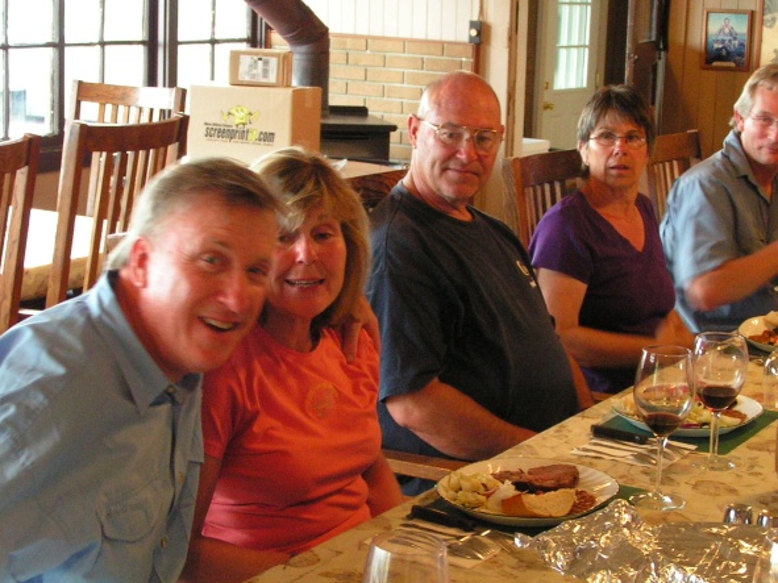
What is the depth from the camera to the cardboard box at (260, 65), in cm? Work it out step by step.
Opposite edges: (228, 66), (292, 68)
Physical span parallel to the image plane ≈ 25.4 cm
Apparent span = √((292 - 228)² + (68 - 66)²) = 64 px
Focal length ≈ 1700 px
Depth = focal length × physical span / apparent span = 1700 × 25.4 / 64 = 674.7 cm
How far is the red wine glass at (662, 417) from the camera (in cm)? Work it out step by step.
Opposite edges: (662, 345), (662, 511)
Physical span parallel to the image plane ≈ 24.0 cm
Apparent span = 511 - 345 = 166 px
Depth = focal length × physical span / apparent span = 1700 × 24.0 / 166 = 245.8 cm
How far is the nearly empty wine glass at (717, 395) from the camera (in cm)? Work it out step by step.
Opposite edges: (719, 332), (719, 470)
Physical span parallel to the image plane ≈ 21.9 cm
Apparent span = 470 - 332 = 138 px
Depth = focal length × physical span / apparent span = 1700 × 21.9 / 138 = 269.8 cm
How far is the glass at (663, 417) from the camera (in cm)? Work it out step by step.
Opposite edges: (663, 345), (663, 511)
Physical span parallel to the image plane ≈ 24.0 cm
Apparent span = 511 - 345 = 166 px
Depth = focal length × physical span / apparent span = 1700 × 24.0 / 166 = 245.8 cm
